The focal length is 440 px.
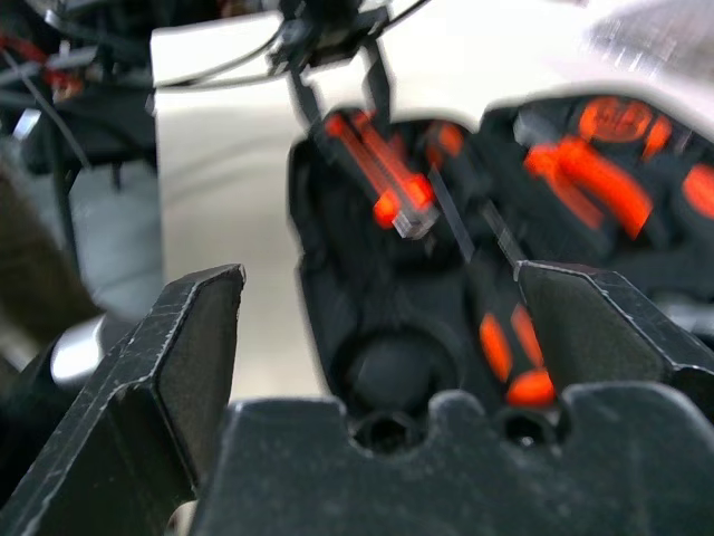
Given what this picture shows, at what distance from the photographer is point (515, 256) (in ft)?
0.80

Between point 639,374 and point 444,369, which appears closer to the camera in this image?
point 639,374

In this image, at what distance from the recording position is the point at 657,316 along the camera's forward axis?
6.5cm

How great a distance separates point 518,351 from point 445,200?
11.3 cm

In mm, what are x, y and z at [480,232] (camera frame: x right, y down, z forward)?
(76, -20, 260)

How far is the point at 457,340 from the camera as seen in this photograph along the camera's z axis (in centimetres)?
21.0

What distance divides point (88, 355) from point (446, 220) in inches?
12.15

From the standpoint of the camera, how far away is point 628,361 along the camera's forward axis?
6.5 centimetres

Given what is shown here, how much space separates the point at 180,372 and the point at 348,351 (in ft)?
0.50

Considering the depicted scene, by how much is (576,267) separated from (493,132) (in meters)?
0.28

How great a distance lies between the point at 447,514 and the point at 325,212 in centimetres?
25.9

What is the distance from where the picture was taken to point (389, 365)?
0.21 m

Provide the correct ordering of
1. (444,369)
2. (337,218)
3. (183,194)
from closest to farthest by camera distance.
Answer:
(444,369) → (337,218) → (183,194)

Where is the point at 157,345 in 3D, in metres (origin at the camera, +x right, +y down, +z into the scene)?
(-0.027, 0.011, 0.062)

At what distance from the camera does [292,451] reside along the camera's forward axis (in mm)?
44

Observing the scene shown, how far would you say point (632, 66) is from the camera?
437 mm

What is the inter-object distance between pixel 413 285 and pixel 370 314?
0.03 m

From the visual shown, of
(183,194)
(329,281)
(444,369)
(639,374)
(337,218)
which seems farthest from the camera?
(183,194)

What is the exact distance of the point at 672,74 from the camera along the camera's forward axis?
412 mm

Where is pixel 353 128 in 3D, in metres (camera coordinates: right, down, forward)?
(0.001, -0.096, 0.308)

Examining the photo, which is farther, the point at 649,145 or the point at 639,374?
the point at 649,145

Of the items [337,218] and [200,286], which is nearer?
[200,286]

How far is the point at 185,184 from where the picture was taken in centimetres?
35.1
